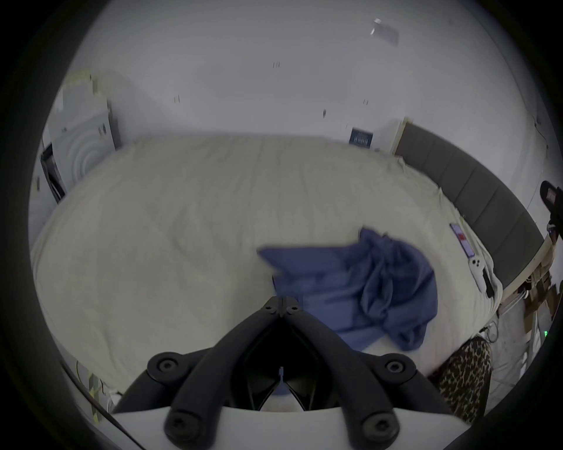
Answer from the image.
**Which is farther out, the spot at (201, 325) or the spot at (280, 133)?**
The spot at (280, 133) lies farther out.

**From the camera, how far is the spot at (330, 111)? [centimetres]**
87.8 cm.

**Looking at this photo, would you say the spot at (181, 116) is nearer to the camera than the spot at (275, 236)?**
No

